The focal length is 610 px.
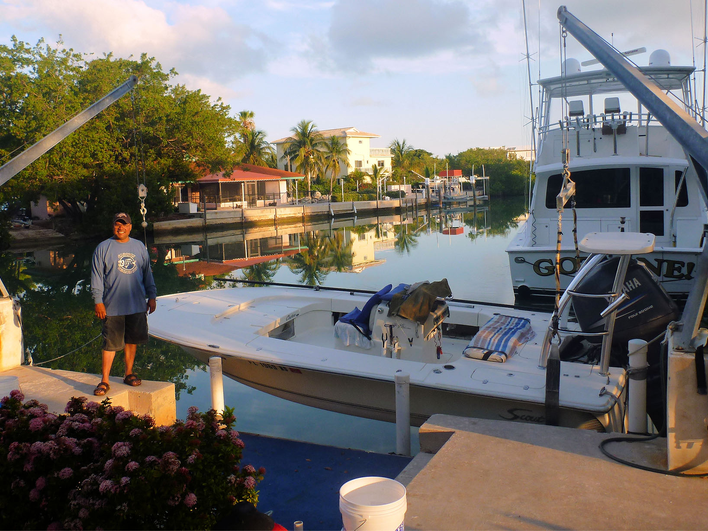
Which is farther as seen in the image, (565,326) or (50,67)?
(50,67)

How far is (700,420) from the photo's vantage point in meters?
3.39

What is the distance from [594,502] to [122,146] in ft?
112

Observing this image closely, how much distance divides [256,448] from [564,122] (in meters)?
11.3

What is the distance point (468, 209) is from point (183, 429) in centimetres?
5849

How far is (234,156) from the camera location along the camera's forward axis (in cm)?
3661

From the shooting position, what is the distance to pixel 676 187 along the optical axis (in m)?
12.8

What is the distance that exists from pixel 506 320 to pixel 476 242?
22.0 metres

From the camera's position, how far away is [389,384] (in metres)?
5.89

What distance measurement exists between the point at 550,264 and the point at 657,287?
634cm

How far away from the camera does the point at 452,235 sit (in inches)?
1286

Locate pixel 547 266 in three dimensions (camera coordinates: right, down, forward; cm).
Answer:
(387, 3, 1225)

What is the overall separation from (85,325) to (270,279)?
6479 mm

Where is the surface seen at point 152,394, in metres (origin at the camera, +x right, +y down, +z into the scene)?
(-1.61, 1.03, 4.78)

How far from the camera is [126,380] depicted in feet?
16.3

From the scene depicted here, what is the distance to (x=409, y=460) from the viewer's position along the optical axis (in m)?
4.95

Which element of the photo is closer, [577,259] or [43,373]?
[43,373]

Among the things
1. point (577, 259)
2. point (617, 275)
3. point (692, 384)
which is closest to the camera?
point (692, 384)

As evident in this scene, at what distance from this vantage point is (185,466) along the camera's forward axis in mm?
2709

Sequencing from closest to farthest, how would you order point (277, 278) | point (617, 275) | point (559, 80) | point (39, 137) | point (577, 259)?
point (617, 275) < point (577, 259) < point (559, 80) < point (277, 278) < point (39, 137)

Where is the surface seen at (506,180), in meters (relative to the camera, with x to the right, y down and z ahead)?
(18.81, -10.50, 75.05)

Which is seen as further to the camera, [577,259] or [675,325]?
[577,259]

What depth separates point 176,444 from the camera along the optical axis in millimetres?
2787
